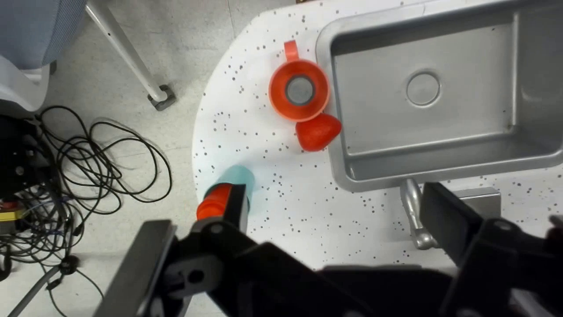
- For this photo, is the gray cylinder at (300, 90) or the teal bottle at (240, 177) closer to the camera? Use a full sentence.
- When the gray cylinder at (300, 90) and the teal bottle at (240, 177) are compared by distance to the camera, the closer is the gray cylinder.
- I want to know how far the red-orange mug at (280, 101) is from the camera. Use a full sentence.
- The red-orange mug at (280, 101) lies at roughly 312 mm from the camera.
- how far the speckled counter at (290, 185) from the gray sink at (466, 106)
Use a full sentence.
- Taking depth into account, the speckled counter at (290, 185) and the gray sink at (466, 106) are 236 mm apart.
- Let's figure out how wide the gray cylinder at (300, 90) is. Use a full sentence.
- From the image, the width of the gray cylinder at (300, 90) is estimated at 26 mm.
